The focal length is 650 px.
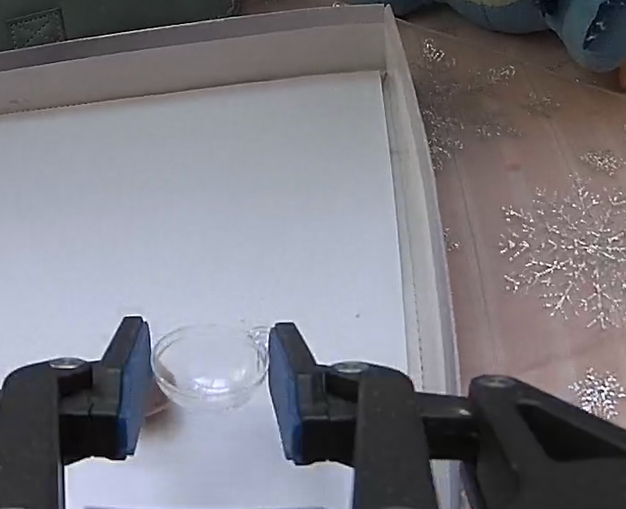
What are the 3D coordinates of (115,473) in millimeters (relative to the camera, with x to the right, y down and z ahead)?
(-55, 64, 178)

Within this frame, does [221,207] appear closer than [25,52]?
Yes

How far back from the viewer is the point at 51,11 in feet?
0.986

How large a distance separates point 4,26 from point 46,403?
0.287 metres

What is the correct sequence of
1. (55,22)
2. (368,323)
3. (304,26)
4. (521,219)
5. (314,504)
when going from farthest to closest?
(55,22), (304,26), (521,219), (368,323), (314,504)

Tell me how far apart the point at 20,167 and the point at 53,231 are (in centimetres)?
4.7

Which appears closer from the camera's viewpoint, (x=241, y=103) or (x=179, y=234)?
(x=179, y=234)

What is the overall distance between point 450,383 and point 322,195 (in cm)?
10.5

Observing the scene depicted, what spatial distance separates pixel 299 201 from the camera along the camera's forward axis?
23.7 cm

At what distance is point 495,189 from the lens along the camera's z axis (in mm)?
235

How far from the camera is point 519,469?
0.235 feet

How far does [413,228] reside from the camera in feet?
0.688

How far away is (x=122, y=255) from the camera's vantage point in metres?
0.230

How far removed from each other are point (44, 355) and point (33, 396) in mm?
134

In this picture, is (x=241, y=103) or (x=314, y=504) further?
(x=241, y=103)

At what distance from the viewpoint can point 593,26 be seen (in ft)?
0.769

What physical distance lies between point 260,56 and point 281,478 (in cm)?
17.6

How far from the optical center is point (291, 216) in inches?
9.19

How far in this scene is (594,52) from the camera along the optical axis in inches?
9.50

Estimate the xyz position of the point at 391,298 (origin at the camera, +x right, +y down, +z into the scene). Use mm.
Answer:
(25, 14, 208)

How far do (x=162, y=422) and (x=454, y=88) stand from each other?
179mm

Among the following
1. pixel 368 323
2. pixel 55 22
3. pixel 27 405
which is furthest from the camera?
pixel 55 22

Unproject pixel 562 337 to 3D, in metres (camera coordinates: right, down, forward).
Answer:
(0.078, 0.027, 0.195)
